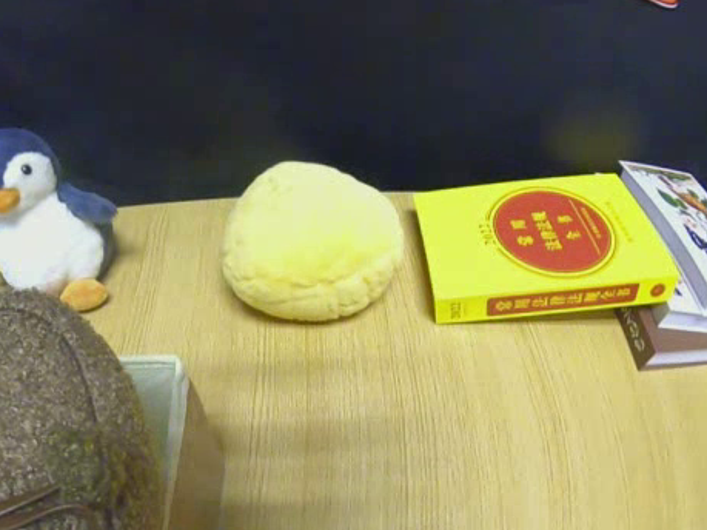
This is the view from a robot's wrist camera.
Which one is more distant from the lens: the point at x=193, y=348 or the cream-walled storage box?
The point at x=193, y=348

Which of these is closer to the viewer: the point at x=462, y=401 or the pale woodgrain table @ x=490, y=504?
The pale woodgrain table @ x=490, y=504

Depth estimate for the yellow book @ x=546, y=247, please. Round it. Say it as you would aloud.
Fifty-one centimetres

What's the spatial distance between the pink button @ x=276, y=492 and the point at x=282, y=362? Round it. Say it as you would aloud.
Not in the image

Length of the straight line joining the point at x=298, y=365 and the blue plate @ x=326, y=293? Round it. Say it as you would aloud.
Blue plate not visible

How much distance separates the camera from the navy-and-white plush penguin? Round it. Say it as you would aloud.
Forty-one centimetres

